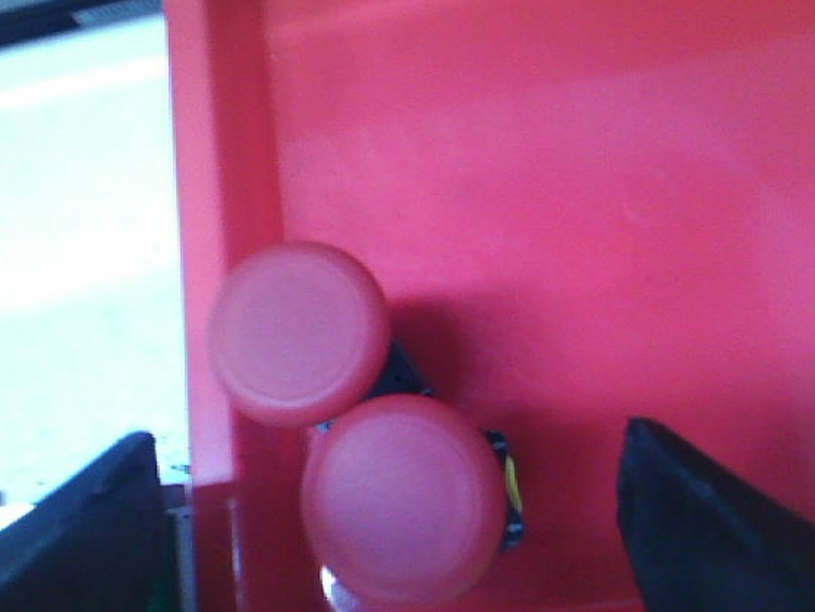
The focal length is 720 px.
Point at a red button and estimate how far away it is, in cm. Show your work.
Pixel: (298, 329)
Edges: (213, 360), (385, 307)
Size in the image = √((385 − 213)² + (360 − 307)²) = 180 px
Actual size ≈ 3.6 cm
Depth = focal length × actual size ÷ size in the image = 720 × 3.6 ÷ 180 = 14.4 cm
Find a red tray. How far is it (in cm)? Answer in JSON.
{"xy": [585, 157], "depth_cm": 22.3}
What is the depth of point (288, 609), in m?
0.187
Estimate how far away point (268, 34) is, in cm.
25.3
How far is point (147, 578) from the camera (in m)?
0.105
